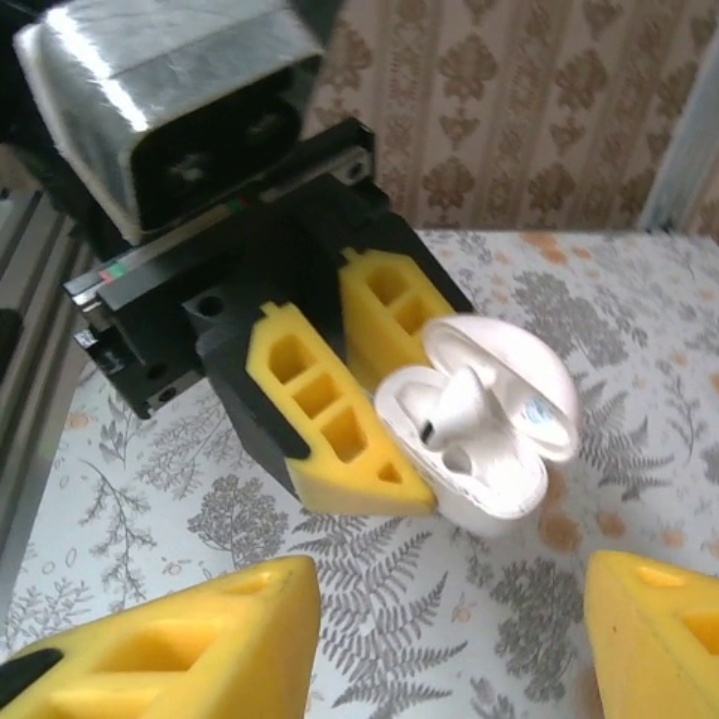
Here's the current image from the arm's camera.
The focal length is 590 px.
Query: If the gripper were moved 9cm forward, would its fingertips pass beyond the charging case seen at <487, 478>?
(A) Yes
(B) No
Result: (A) Yes
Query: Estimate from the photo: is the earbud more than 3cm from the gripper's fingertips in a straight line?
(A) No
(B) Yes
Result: (B) Yes
